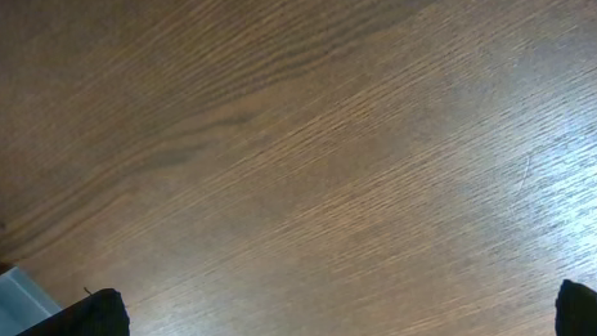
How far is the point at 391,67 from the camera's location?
225 mm

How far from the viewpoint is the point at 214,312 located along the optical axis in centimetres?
31.6

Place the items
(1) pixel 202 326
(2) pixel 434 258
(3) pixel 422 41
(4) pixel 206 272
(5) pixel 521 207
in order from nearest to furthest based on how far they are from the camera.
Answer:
(3) pixel 422 41
(5) pixel 521 207
(2) pixel 434 258
(4) pixel 206 272
(1) pixel 202 326

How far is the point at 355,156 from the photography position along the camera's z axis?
24.9cm

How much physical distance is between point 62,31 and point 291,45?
13.7cm

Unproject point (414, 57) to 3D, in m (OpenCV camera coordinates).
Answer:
(0.063, -0.060, 0.220)

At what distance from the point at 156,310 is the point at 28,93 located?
0.578 ft

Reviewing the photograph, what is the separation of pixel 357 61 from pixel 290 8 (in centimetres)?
4.6

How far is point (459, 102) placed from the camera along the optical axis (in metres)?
0.225

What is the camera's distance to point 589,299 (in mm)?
80

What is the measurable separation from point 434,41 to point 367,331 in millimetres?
204

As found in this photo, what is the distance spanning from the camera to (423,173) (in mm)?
245

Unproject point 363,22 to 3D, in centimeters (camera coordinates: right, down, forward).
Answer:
(3.5, -7.7, 21.8)

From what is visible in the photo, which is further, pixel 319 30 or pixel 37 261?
pixel 37 261

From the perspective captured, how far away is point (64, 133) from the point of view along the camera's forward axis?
27.8cm

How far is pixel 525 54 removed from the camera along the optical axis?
210 millimetres

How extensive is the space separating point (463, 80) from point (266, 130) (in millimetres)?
116

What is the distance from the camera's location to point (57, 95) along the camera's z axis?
268mm

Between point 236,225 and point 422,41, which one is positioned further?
point 236,225

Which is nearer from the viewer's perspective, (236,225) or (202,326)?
(236,225)

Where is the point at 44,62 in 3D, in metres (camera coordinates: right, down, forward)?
(-0.154, -0.064, 0.261)

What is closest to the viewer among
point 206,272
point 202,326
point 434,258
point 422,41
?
point 422,41

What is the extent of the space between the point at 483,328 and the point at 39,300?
0.334 metres
